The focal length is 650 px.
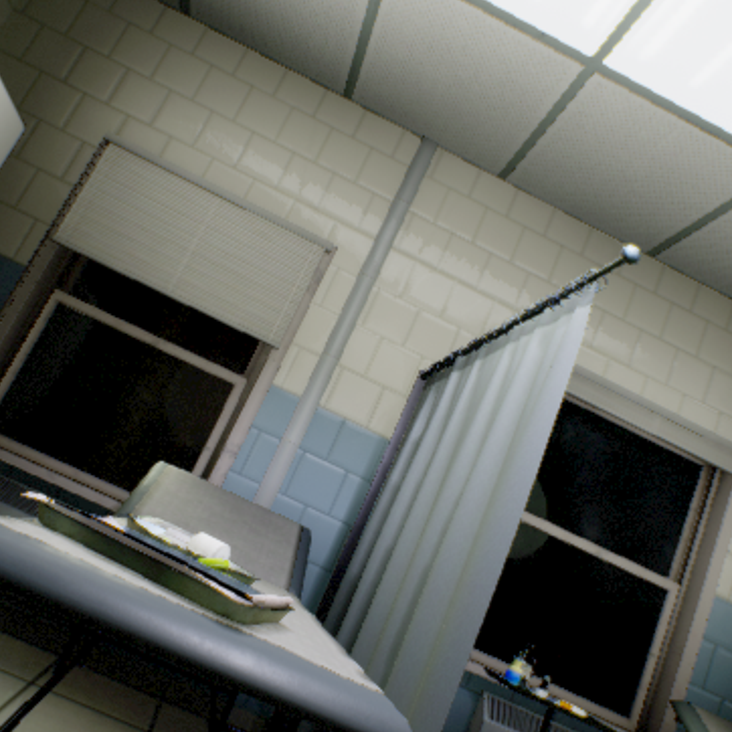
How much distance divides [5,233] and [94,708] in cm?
232

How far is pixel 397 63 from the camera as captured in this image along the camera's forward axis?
342cm

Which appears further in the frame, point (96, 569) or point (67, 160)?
point (67, 160)

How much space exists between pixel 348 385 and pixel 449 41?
171cm

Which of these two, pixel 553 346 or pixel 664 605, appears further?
pixel 664 605

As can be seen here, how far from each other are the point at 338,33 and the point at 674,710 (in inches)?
149

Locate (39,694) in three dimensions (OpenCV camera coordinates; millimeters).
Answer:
(-939, 944, 1748)

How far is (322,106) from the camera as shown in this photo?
3803 mm

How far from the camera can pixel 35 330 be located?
3.28m

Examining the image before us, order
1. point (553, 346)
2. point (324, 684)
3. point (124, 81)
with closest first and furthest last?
point (324, 684), point (553, 346), point (124, 81)

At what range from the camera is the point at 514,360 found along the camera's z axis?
6.96ft

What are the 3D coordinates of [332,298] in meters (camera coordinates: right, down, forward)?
(-0.19, -0.36, 3.55)

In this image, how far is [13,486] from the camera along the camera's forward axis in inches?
116

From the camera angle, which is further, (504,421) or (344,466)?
(344,466)

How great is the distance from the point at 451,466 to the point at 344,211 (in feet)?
6.48

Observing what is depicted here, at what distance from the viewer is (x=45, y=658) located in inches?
107

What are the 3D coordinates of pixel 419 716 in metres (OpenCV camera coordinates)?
(0.13, 0.85, 1.51)

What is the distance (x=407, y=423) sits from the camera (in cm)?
314

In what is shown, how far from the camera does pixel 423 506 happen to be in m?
2.26

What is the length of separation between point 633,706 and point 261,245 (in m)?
3.21

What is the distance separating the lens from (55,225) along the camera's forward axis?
329cm

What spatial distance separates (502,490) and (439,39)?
2382 millimetres

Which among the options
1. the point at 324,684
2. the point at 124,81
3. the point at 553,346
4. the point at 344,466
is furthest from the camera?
the point at 124,81
